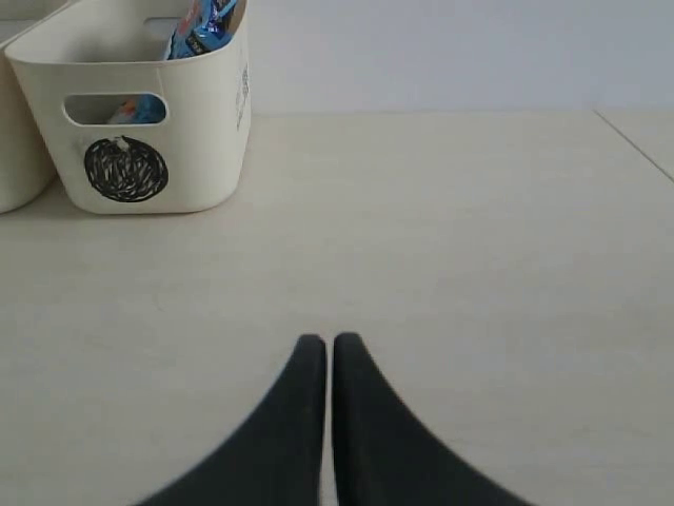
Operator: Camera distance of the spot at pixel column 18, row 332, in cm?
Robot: The spot at pixel column 18, row 332 sits about 35.8 cm away.
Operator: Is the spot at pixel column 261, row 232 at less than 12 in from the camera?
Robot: no
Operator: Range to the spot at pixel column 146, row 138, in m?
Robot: The depth is 0.420 m.
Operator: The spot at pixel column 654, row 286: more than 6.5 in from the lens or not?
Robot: yes
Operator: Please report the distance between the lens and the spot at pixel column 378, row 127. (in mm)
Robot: I'd estimate 633 mm.
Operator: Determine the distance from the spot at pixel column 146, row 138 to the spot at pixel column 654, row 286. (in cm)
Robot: roughly 41.0 cm
